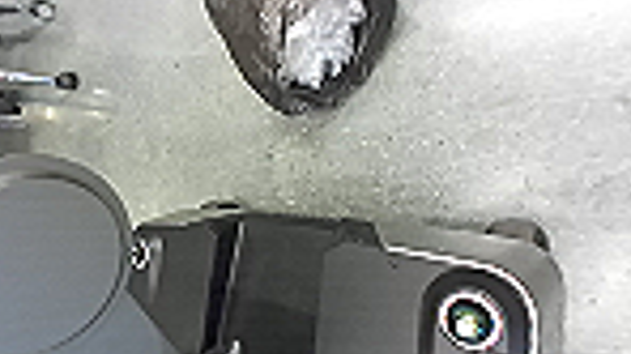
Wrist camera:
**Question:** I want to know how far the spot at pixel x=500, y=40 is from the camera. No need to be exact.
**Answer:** The camera is 623 mm from the spot at pixel x=500, y=40.

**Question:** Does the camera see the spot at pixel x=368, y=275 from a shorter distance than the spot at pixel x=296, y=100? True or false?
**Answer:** true

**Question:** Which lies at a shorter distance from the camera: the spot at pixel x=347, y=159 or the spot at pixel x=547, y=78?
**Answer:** Looks like the spot at pixel x=547, y=78.

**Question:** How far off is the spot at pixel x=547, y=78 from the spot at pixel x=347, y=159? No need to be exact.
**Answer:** Around 347 mm.

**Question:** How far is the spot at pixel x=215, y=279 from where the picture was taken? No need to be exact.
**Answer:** About 578 mm from the camera.

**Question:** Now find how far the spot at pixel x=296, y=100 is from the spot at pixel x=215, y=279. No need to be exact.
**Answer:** Around 335 mm.

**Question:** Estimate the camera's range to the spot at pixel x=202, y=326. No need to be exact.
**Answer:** About 564 mm from the camera.

